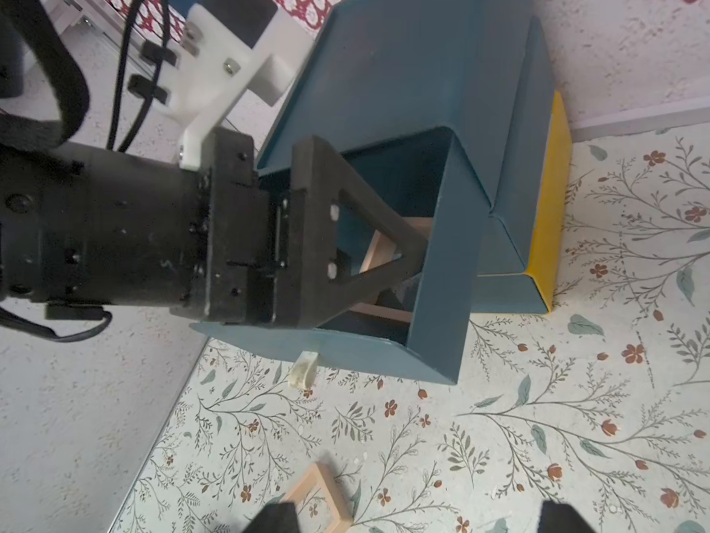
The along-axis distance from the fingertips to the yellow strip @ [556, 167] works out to 34.5 cm.
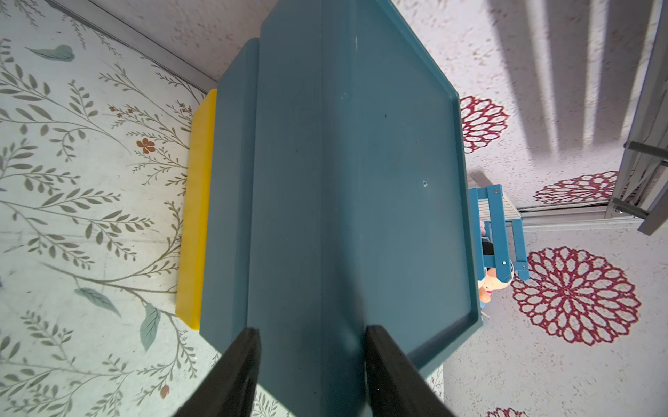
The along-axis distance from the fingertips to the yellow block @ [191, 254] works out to 10.2 cm.
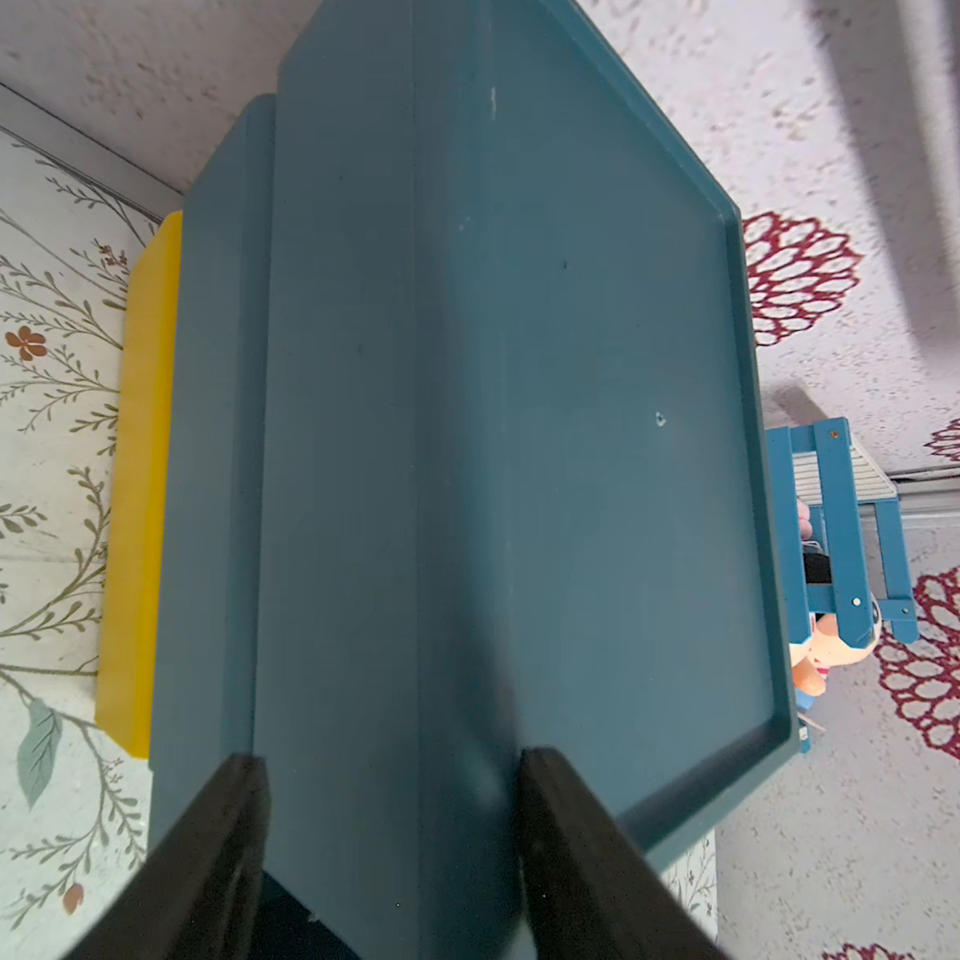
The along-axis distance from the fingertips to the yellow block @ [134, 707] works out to 7.2 cm.
